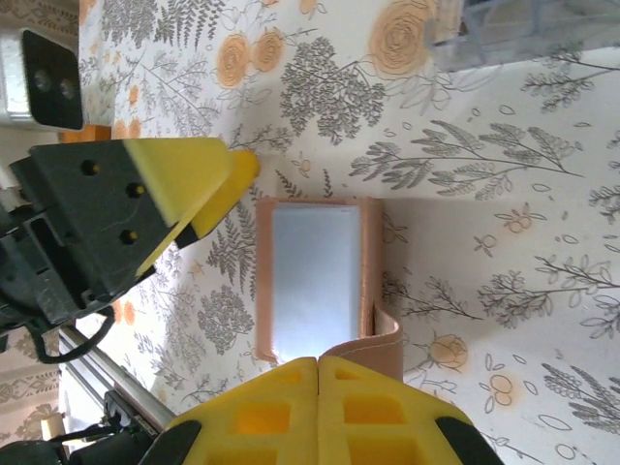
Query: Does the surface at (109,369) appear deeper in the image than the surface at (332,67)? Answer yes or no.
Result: Yes
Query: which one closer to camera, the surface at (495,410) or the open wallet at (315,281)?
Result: The surface at (495,410)
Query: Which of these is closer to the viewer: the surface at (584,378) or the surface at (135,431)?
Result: The surface at (584,378)
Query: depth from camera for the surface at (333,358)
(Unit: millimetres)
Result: 86 millimetres
